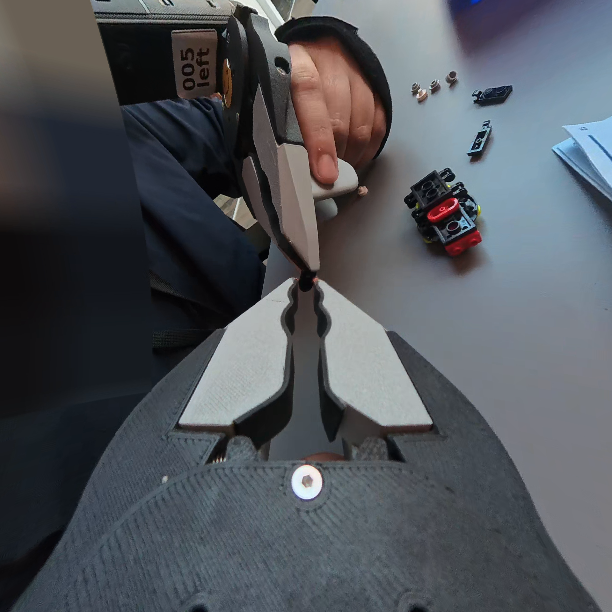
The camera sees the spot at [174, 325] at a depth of 24.0 centimetres.
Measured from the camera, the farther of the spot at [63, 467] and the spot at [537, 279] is the spot at [63, 467].
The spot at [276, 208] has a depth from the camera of 14.3 centimetres.
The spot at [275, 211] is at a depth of 15.9 centimetres.
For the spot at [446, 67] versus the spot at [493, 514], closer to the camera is the spot at [493, 514].
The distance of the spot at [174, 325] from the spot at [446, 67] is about 32.2 centimetres.
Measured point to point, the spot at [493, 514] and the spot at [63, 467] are 24.9 centimetres apart.
